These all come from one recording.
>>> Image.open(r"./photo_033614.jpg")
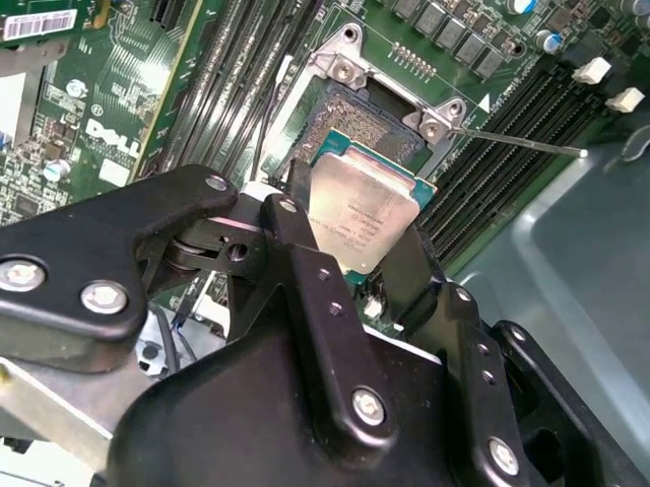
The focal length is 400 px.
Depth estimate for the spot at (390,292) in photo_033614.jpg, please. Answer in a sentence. The depth at the spot at (390,292) in photo_033614.jpg is 14.5 cm.
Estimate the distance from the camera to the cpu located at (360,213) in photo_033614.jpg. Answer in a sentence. The depth of the cpu located at (360,213) in photo_033614.jpg is 14.8 cm.
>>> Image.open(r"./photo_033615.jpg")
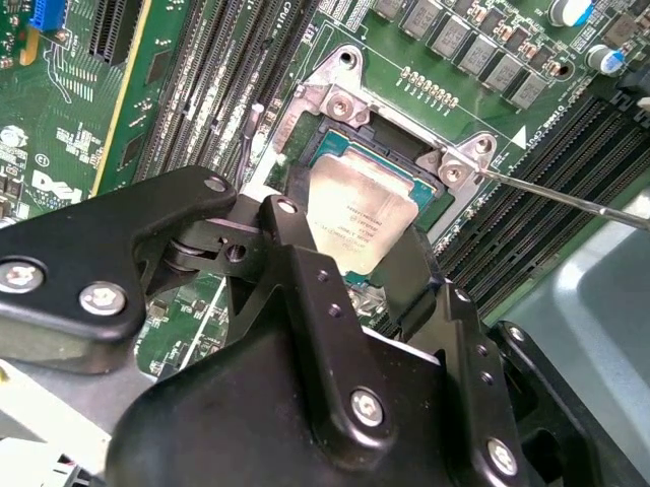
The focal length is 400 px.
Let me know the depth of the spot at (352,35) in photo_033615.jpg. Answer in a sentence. Seen from the camera, the spot at (352,35) in photo_033615.jpg lies at a depth of 12.4 cm.
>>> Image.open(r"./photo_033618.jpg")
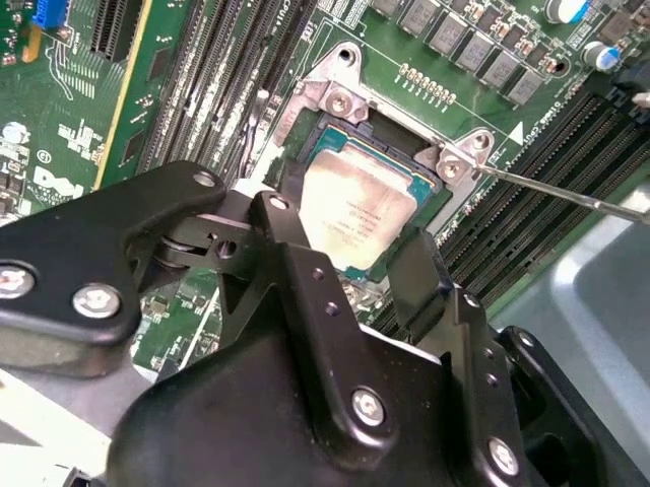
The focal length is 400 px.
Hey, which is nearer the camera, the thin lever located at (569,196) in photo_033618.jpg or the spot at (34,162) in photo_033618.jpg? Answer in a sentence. From the camera's viewpoint, the closer of the thin lever located at (569,196) in photo_033618.jpg and the spot at (34,162) in photo_033618.jpg is the thin lever located at (569,196) in photo_033618.jpg.
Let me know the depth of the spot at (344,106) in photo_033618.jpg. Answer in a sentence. The camera sees the spot at (344,106) in photo_033618.jpg at a depth of 13.4 cm.
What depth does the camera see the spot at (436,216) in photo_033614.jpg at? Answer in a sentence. The camera sees the spot at (436,216) in photo_033614.jpg at a depth of 20.5 cm.
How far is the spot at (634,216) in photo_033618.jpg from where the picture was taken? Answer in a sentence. The distance from the camera to the spot at (634,216) in photo_033618.jpg is 8.9 cm.
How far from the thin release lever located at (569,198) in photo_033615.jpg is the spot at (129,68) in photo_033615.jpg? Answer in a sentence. A straight line from the spot at (129,68) in photo_033615.jpg to the thin release lever located at (569,198) in photo_033615.jpg would be 11.8 cm long.
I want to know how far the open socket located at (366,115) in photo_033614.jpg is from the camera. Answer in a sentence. From where the picture was taken, the open socket located at (366,115) in photo_033614.jpg is about 17.9 cm away.
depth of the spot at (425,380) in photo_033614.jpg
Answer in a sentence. The camera is separated from the spot at (425,380) in photo_033614.jpg by 8.5 cm.
